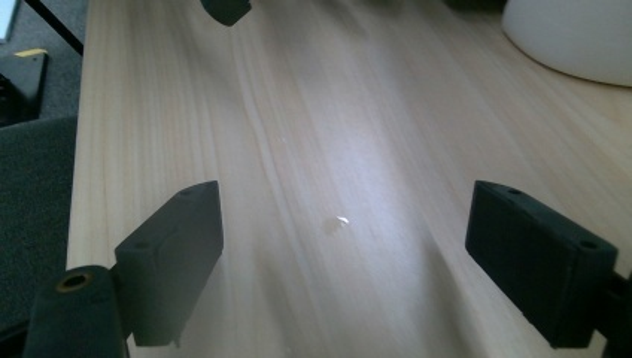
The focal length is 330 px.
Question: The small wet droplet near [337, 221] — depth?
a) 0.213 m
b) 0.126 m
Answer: b) 0.126 m

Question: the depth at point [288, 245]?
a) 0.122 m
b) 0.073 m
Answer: a) 0.122 m

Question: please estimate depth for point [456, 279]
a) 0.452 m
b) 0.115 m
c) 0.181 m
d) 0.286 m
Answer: b) 0.115 m

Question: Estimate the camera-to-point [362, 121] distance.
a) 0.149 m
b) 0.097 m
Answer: a) 0.149 m

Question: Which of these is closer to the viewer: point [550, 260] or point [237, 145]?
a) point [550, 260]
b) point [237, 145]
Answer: a) point [550, 260]

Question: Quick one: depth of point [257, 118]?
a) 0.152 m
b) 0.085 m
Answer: a) 0.152 m

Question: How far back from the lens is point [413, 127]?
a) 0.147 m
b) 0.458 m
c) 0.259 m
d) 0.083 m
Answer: a) 0.147 m

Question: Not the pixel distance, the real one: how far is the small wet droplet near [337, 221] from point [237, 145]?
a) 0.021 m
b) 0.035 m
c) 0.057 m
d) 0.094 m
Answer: c) 0.057 m

